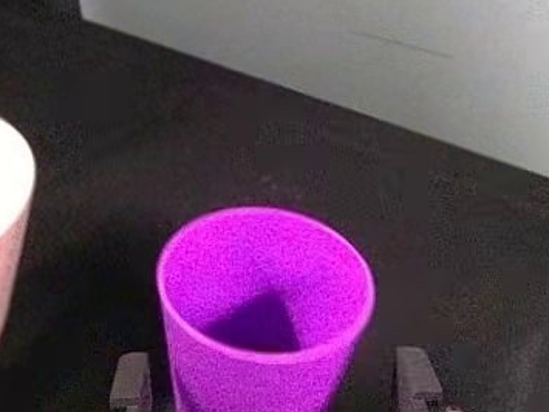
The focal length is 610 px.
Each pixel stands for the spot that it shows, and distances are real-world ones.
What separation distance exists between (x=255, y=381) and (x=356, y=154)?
0.867ft

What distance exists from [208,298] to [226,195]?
153mm

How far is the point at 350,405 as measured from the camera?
10.47 inches

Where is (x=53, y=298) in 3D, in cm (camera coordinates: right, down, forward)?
(-10.4, 4.3, 28.4)

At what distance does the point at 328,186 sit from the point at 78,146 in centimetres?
16.4

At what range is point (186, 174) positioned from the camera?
378mm

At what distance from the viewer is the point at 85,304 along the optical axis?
0.28 metres

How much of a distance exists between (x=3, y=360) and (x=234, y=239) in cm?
12.1

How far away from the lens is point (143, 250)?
1.052 feet

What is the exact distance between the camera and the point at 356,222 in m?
0.36

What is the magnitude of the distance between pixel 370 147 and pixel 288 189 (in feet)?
0.26

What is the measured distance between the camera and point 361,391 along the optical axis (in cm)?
27.2

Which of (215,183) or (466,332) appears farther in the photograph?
(215,183)

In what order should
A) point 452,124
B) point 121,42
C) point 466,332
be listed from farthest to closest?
point 452,124, point 121,42, point 466,332

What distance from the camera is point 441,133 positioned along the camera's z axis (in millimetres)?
762

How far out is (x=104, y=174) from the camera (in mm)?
369

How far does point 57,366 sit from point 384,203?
209 mm

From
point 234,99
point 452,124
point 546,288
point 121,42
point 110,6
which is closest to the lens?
point 546,288

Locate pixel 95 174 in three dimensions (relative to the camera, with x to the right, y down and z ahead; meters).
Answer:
(-0.110, -0.019, 0.367)

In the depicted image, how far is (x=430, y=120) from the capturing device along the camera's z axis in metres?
0.76

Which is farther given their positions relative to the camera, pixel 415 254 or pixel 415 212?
pixel 415 212

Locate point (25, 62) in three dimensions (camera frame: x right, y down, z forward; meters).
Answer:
(-0.202, -0.115, 0.471)
